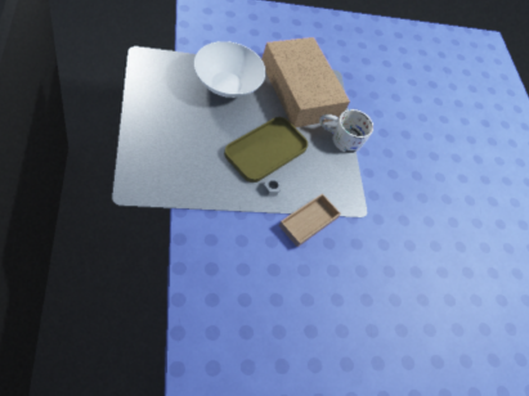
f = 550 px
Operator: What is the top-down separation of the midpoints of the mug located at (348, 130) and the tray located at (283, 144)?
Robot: ~19.2 centimeters
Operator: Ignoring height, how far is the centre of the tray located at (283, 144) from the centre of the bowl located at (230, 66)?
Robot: ~19.5 centimeters
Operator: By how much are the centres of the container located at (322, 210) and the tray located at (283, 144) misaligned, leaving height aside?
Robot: ~18.4 centimeters
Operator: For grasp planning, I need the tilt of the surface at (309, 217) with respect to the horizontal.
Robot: ~1 degree
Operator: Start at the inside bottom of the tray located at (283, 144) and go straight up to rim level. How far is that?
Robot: ~1.1 centimeters
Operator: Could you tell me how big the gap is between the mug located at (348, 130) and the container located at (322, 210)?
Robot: ~13.8 centimeters
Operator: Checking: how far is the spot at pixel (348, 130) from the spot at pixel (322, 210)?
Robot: ~22.8 centimeters
